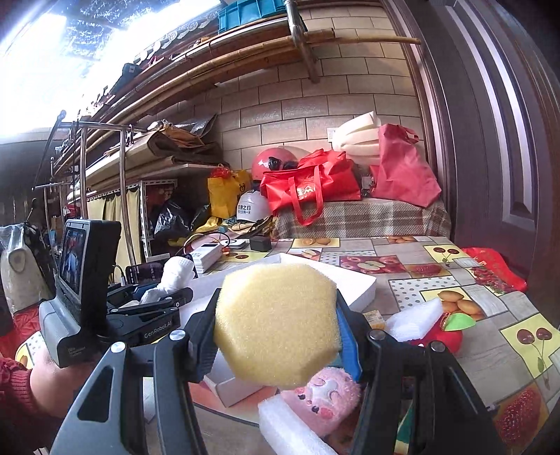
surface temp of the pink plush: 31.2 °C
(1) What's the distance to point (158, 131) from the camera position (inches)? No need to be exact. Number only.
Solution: 31
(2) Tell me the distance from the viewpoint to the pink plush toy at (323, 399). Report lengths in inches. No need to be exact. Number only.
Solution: 5
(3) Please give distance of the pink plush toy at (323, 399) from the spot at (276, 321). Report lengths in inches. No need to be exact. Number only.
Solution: 4
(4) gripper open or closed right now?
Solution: The gripper looks closed around a round, pale yellow object.
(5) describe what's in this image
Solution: A wrist-view shot of a black gripper with a round pale yellow object between its fingers, over a cluttered patterned surface with a pink plush, a white box and bags, with a brick-look wall and a dark door behind.
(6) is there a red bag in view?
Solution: Yes, there is.
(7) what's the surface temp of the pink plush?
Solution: 31.2 °C
